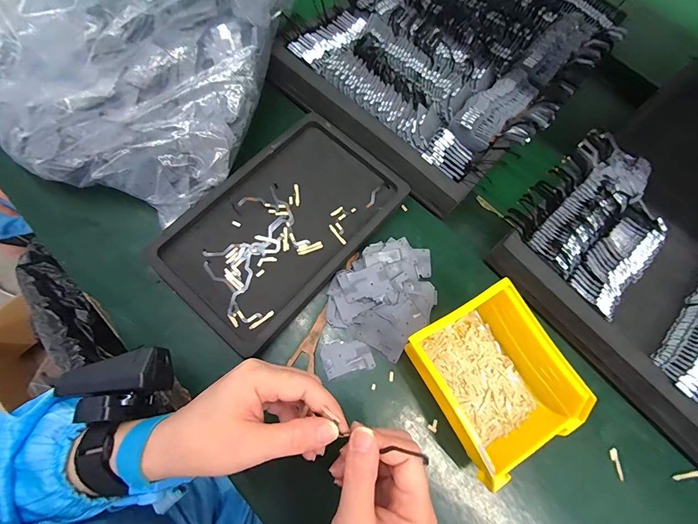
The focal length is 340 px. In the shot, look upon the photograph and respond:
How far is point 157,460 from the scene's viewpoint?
207 millimetres

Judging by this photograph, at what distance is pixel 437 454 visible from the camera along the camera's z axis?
1.036 ft

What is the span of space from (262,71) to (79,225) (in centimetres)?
27.3

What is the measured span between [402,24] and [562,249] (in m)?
0.34

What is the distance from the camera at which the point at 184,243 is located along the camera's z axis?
0.35 metres

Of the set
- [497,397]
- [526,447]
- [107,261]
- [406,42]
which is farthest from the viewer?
[406,42]

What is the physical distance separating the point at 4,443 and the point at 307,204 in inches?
11.74

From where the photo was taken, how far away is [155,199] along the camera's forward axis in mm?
365

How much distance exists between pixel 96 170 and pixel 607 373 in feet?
1.82

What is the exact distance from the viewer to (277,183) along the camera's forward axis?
0.38 metres

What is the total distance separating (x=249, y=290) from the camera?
13.39 inches

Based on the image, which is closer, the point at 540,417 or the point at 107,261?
the point at 540,417

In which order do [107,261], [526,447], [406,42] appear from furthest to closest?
1. [406,42]
2. [107,261]
3. [526,447]

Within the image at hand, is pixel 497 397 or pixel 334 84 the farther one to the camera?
pixel 334 84

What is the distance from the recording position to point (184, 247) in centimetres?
35.2

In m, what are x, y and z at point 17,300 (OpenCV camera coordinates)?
(-0.867, 0.100, 0.885)

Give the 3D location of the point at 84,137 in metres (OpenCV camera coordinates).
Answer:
(-0.271, -0.128, 0.345)

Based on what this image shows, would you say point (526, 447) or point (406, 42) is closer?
point (526, 447)

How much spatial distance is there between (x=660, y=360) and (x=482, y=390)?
167 millimetres

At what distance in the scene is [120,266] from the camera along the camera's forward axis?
1.185 feet

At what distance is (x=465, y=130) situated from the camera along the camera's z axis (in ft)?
1.23

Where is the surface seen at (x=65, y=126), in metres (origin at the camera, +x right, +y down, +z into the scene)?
(-0.286, -0.137, 0.341)

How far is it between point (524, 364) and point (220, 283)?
31.1 cm
